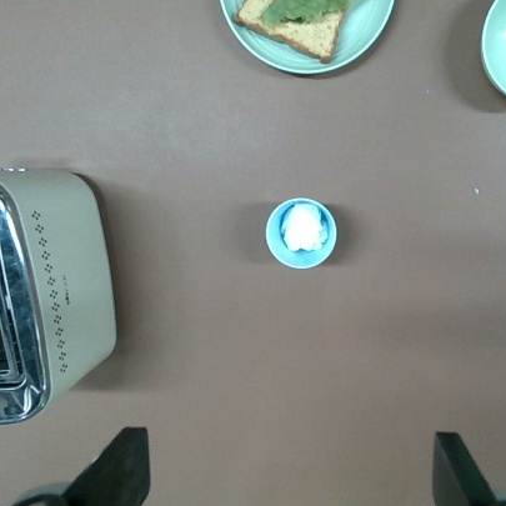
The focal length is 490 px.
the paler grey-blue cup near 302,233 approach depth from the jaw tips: 414 millimeters
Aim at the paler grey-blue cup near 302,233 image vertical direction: up
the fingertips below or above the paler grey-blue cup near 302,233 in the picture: below
